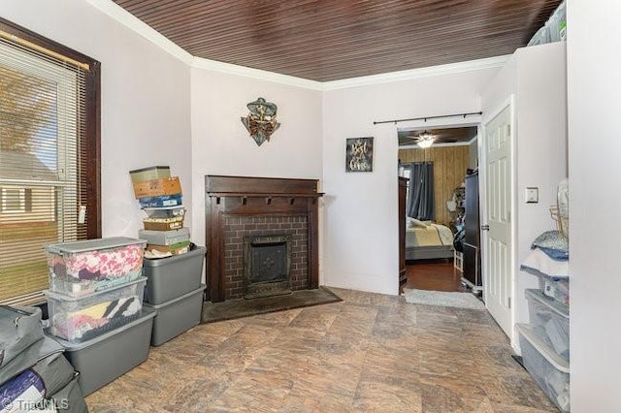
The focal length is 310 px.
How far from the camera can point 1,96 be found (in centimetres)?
171

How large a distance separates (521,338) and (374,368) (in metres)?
1.05

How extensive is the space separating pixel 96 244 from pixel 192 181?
60.8 inches

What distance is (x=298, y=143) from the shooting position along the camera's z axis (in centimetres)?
396

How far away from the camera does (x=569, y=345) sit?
1683mm

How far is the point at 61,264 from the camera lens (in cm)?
181

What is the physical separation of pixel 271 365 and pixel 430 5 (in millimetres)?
2952

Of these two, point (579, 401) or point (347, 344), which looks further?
point (347, 344)

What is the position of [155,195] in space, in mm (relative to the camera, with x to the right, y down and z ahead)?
(-1251, -90, 2490)

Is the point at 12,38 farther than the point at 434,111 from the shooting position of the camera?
No

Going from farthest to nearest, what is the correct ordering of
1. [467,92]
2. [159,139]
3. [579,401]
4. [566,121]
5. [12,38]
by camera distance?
1. [467,92]
2. [159,139]
3. [566,121]
4. [12,38]
5. [579,401]

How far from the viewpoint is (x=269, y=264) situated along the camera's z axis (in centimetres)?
369

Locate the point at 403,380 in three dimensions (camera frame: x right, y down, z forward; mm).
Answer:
(594, 1117, 1977)

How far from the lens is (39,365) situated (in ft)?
4.74

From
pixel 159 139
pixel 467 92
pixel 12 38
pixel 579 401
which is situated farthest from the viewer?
pixel 467 92

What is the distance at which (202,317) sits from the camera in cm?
297

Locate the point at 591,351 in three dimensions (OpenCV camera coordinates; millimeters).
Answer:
(1228, 634, 1348)

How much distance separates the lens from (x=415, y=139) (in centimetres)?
668

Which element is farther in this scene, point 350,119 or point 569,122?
point 350,119

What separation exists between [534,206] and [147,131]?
127 inches

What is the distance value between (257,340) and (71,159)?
1930 millimetres

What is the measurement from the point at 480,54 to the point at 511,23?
0.61 m

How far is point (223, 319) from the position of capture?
116 inches
